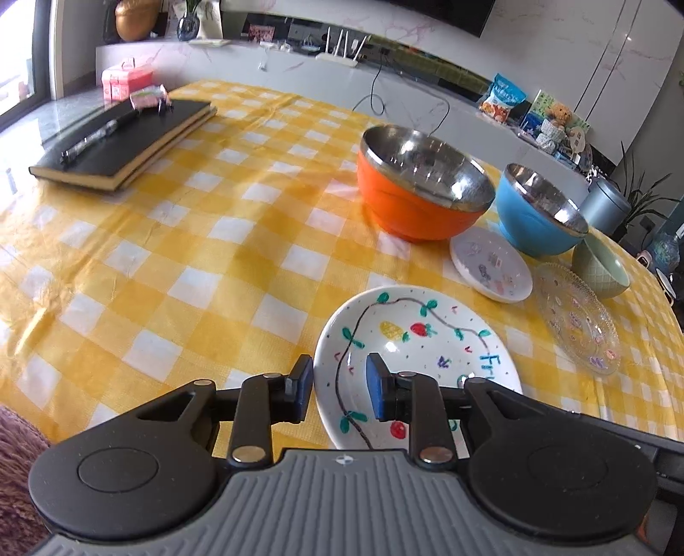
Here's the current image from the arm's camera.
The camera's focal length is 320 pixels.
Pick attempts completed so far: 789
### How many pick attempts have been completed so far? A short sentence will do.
So far, 789 pick attempts have been completed.

### How far does the pink box at (125, 81) lie from the point of view of this shot? (in cm)
Approx. 111.1 cm.

### Which has the larger distance to the camera, the pen at (98, 134) or point (85, 273)?
The pen at (98, 134).

### please estimate depth for the yellow checked tablecloth at (193, 239)
(in cm)
Approx. 21.7 cm.

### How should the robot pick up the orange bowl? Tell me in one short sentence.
Grip it gently by the rim and keep it level as it lifts.

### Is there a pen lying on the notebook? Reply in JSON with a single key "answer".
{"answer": "yes"}

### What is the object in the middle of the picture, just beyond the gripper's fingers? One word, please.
Plate

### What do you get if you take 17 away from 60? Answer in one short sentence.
Taking 17 away from 60 leaves 43.

